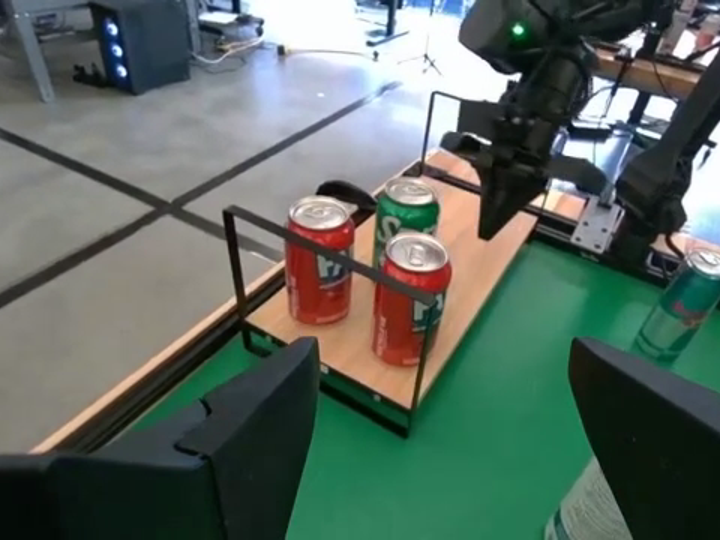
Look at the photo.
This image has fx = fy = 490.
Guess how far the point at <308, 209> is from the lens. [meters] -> 0.458 meters
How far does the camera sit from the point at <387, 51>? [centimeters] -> 454.0 centimeters
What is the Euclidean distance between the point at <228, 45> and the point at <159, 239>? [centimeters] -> 257.9 centimeters
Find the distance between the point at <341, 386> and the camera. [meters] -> 0.494 meters
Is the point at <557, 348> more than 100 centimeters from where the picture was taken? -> No
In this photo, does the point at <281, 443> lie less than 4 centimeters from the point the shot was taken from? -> No
